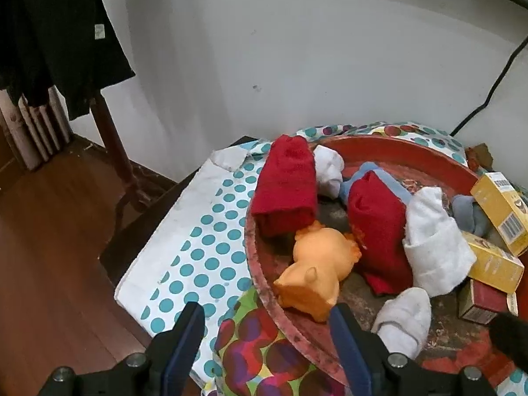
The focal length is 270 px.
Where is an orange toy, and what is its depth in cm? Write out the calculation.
Location: (325, 255)
Edge pixels: (299, 310), (335, 229)
Apparent span = √((335 - 299)² + (310 - 229)²) = 89 px
Physical span ≈ 7.2 cm
Depth = focal length · physical span / apparent span = 270 · 7.2 / 89 = 21.8 cm
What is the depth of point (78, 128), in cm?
164.7
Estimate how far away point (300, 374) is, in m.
0.18
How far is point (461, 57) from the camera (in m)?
0.28
